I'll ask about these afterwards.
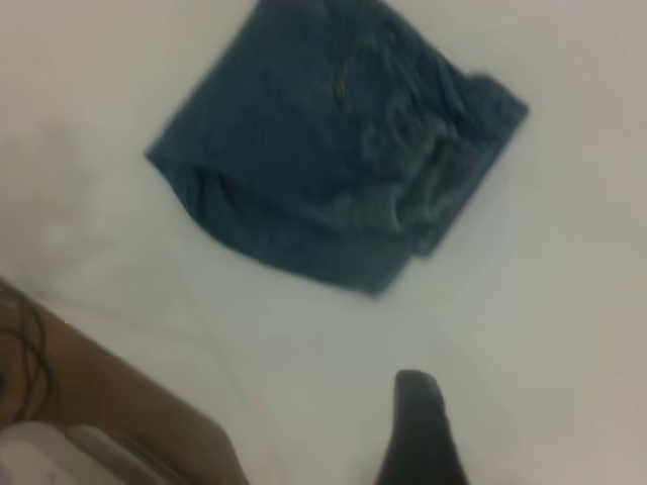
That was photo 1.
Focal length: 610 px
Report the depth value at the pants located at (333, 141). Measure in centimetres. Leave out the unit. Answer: 58.1
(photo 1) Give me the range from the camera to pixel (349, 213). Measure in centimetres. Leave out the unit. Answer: 56.2
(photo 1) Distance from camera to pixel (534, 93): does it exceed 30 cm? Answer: yes
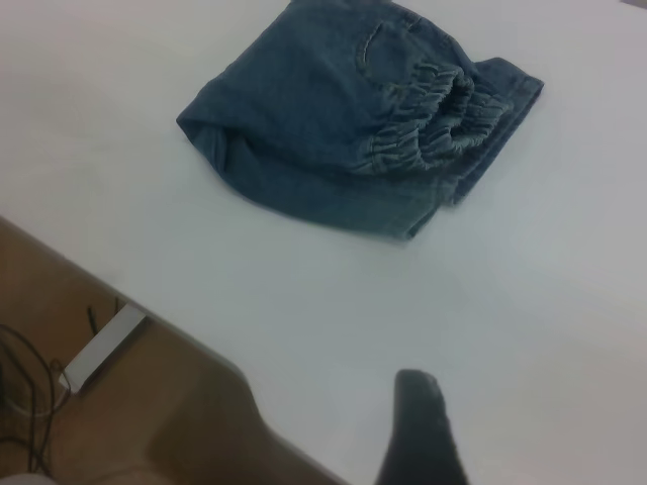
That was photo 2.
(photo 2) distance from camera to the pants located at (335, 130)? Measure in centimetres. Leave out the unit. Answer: 57.8
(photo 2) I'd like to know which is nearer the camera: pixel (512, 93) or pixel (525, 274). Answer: pixel (525, 274)
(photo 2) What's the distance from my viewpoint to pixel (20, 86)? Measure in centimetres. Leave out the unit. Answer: 65.5
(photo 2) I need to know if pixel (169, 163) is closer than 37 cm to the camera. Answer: no
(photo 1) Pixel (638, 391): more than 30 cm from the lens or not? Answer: yes
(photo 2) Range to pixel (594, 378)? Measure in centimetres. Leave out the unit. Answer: 45.9
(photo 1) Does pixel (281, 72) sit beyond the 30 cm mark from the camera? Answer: yes
